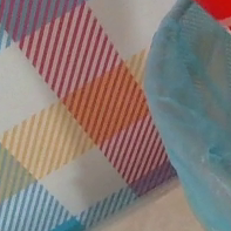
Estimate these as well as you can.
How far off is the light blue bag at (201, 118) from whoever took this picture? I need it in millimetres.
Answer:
232 mm
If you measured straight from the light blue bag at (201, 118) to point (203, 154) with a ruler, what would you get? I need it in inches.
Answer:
1.2 in
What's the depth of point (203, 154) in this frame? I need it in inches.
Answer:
8.1 in
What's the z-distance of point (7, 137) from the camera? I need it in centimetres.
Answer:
56.9 cm
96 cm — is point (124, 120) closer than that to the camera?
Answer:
yes
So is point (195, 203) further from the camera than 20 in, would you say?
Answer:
no
